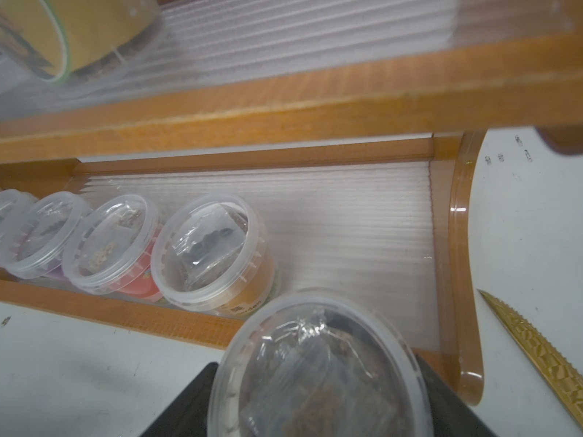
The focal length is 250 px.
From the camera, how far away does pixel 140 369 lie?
7.81 inches

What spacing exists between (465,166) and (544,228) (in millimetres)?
107

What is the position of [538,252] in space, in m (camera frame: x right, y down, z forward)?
(0.181, 0.023, 0.176)

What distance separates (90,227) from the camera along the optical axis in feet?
0.576

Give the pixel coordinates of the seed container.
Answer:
(317, 370)

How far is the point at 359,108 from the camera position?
0.176 feet

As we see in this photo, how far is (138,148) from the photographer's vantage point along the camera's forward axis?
7.5 centimetres

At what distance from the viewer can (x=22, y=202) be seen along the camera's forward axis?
0.717 ft

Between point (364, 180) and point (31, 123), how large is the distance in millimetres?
217

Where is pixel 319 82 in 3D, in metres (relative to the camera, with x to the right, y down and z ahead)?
(0.007, -0.030, 0.059)

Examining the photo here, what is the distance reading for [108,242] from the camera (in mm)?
167

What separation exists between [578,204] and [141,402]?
0.368 meters

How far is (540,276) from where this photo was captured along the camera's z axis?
16.8cm

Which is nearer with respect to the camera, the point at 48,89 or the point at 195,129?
the point at 195,129

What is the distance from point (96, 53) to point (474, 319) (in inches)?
8.22

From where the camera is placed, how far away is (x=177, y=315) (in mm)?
191

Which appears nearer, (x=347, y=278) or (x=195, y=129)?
(x=195, y=129)

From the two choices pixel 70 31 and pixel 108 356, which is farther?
pixel 108 356
